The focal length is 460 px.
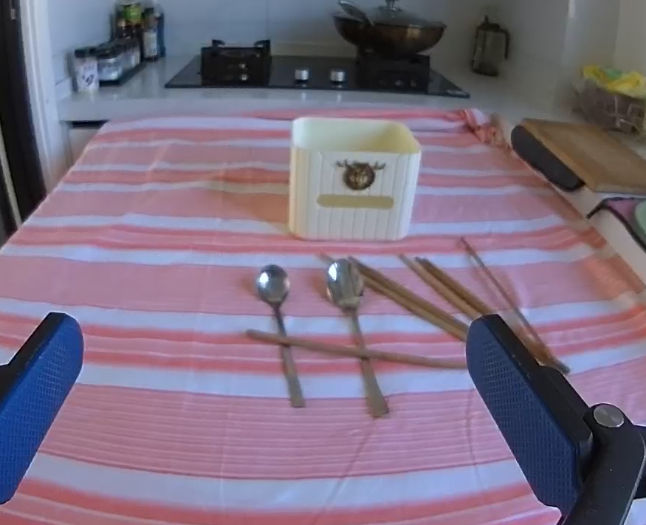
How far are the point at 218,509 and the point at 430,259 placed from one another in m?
0.392

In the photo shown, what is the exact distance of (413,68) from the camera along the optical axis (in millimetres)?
1126

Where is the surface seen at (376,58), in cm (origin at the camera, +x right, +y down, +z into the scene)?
(15.4, -53.6, 112.5)

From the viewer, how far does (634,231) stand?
52.5 centimetres

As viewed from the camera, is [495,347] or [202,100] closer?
[495,347]

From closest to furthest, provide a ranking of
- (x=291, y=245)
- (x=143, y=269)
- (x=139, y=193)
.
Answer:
(x=143, y=269) → (x=291, y=245) → (x=139, y=193)

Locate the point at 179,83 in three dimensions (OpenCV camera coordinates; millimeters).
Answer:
(-348, -434, 1013)

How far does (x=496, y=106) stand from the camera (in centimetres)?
101.0

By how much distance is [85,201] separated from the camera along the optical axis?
2.049ft

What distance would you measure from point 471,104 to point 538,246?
53.7 cm

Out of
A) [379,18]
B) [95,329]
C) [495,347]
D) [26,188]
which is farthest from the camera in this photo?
[379,18]

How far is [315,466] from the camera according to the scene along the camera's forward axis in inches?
12.85

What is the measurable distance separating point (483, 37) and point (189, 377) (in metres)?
1.384

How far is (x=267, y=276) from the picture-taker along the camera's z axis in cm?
48.7

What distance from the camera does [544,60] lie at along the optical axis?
42.12 inches

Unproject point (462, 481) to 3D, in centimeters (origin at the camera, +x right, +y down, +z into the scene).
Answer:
(11.0, 17.2, 31.4)

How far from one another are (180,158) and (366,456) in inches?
24.46

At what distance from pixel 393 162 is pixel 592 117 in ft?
2.440

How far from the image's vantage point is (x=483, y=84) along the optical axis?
47.58 inches

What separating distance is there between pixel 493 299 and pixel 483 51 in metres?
1.138

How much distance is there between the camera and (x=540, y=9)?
103.9 cm

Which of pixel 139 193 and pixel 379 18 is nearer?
pixel 139 193
